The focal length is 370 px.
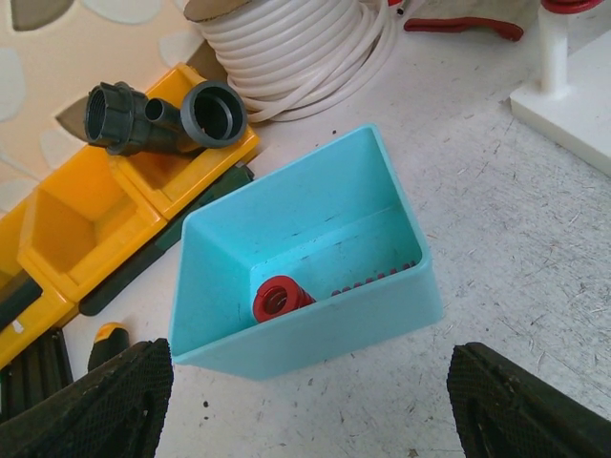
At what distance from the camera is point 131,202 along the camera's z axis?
1.513ft

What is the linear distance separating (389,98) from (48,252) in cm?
35.8

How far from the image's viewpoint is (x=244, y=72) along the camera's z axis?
36.7 centimetres

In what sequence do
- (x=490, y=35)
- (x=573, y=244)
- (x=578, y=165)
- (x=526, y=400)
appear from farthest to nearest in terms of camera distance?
(x=490, y=35) > (x=578, y=165) > (x=573, y=244) > (x=526, y=400)

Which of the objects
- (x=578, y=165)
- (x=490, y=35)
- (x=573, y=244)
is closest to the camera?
(x=573, y=244)

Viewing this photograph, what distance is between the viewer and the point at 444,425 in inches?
7.07

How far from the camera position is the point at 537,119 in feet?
0.78

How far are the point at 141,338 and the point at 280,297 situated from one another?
6.91 inches

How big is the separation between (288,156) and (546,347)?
26.6 centimetres

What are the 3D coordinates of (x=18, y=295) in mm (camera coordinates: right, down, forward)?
(-275, 58, 345)

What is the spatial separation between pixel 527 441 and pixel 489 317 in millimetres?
146

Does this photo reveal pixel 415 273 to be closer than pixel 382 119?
Yes

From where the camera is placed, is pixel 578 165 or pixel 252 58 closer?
pixel 578 165

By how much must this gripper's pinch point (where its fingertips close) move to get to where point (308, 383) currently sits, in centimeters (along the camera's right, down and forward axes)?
(-0.2, 5.7, 12.9)

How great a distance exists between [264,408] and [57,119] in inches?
15.69

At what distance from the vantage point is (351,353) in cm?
22.2

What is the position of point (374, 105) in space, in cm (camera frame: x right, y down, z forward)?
(5.9, -11.9, 34.5)

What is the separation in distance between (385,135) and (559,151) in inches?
5.10

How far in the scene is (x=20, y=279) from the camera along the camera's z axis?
37.1 centimetres

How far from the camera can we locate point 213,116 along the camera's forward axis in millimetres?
343

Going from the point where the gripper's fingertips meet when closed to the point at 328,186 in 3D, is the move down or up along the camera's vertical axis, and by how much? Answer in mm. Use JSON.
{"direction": "up", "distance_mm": 65}

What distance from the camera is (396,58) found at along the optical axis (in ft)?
1.22

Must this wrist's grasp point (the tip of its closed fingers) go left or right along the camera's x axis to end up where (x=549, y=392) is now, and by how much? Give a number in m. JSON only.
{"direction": "right", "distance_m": 0.041}

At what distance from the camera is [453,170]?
0.26 meters

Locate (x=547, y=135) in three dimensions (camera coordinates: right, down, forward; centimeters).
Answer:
(15.2, -6.3, 23.7)

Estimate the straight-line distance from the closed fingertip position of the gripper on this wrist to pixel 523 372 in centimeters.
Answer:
4.7

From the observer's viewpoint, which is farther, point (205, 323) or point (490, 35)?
point (490, 35)
